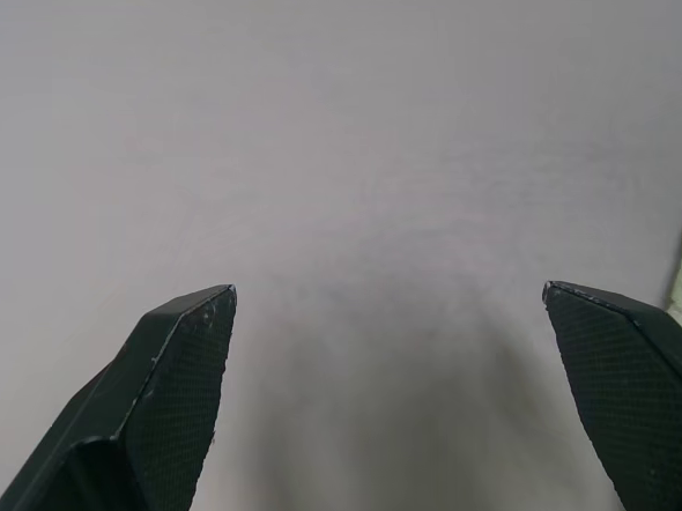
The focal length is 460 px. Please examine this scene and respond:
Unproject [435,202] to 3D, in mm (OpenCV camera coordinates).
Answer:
(41, -23, 199)

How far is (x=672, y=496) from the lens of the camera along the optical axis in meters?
0.061

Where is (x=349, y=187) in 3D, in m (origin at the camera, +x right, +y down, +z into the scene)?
(0.004, -0.030, 0.205)

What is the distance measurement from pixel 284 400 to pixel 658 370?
101 mm

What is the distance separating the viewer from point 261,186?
0.669 ft

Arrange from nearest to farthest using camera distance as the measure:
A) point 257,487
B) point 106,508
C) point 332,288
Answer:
point 106,508 < point 257,487 < point 332,288

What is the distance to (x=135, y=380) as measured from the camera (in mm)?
62

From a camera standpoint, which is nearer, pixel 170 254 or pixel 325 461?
pixel 325 461

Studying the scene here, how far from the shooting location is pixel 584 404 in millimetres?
85

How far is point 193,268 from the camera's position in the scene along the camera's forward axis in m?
0.172

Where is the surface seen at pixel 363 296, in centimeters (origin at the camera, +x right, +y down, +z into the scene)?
(0.8, 1.5, 16.6)

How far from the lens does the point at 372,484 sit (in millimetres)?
124

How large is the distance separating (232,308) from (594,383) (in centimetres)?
7.5

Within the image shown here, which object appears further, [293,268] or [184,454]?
[293,268]

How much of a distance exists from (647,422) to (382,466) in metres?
0.078

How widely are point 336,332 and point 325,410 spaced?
2.8 cm

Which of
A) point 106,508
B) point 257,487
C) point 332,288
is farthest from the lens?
point 332,288

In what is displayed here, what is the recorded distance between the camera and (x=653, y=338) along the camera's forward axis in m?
0.067

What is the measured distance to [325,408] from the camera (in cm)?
13.8

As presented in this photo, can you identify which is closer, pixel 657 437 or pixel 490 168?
pixel 657 437

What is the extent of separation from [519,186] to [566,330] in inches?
5.07

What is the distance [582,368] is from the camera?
0.285ft
